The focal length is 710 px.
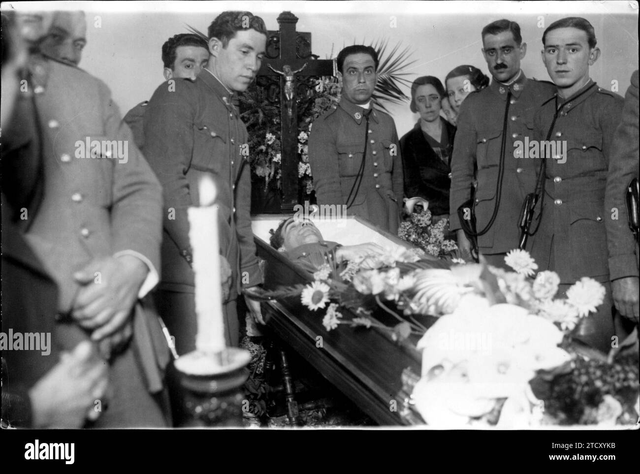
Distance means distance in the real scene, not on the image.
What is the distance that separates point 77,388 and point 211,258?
83 cm

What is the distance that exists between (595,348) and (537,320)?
311 millimetres

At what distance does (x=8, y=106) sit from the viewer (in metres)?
3.14

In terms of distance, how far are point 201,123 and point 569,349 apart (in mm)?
1939

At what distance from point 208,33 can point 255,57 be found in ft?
0.78

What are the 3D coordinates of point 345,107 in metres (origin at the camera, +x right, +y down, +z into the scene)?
(0.12, -0.62, 3.41)

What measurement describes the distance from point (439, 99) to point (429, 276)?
2.79 feet

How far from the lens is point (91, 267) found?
3139mm

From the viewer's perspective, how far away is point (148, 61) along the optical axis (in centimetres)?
328

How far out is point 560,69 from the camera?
10.9ft

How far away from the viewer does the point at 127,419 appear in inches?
126

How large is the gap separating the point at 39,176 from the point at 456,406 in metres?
2.10

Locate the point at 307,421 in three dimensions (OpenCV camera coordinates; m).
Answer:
(-0.06, 0.87, 3.34)

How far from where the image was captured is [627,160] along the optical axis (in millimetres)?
3219

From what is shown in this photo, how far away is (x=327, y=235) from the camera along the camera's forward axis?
11.1 ft

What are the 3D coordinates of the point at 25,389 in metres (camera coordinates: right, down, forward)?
(-1.34, 0.69, 3.22)

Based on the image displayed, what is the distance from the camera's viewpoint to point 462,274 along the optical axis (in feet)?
10.7

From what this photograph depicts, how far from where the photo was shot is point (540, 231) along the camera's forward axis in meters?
3.34
